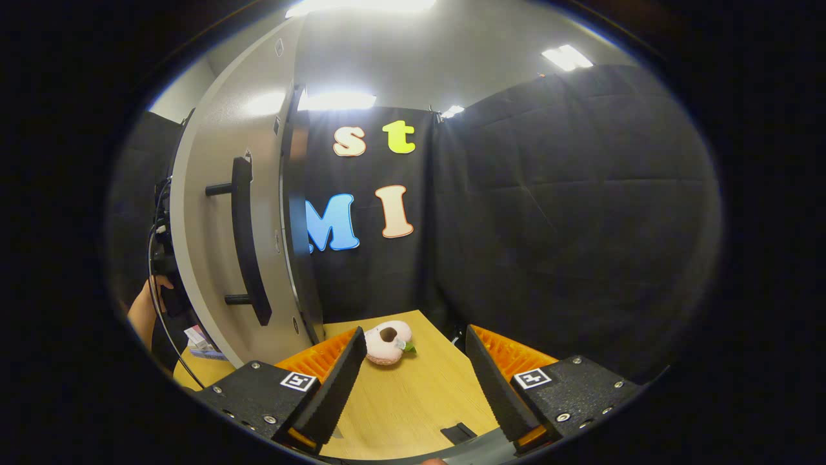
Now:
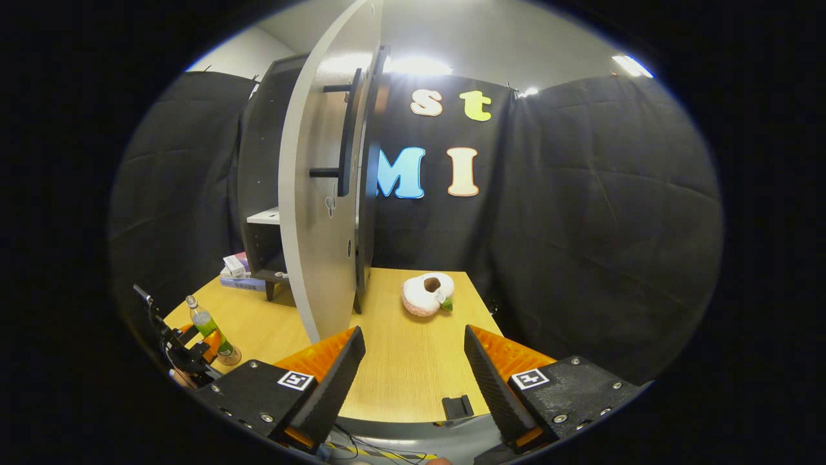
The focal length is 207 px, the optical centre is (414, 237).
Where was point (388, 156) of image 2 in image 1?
[316, 208]
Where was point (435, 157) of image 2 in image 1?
[364, 201]
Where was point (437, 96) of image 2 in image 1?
[359, 133]
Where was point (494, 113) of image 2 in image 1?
[418, 142]
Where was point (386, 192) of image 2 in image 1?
[321, 247]
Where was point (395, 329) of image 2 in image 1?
[368, 380]
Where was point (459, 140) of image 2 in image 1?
[385, 178]
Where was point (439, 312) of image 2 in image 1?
[404, 356]
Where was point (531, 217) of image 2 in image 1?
[470, 243]
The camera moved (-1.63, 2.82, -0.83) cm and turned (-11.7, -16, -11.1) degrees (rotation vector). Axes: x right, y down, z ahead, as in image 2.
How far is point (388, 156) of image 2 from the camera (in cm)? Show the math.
Same point in image 1: (316, 208)
Lens distortion: too large to triangulate
Depth ≈ 89.5 cm
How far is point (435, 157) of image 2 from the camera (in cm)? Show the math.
Same point in image 1: (364, 201)
Lens distortion: too large to triangulate
Depth ≈ 90.9 cm
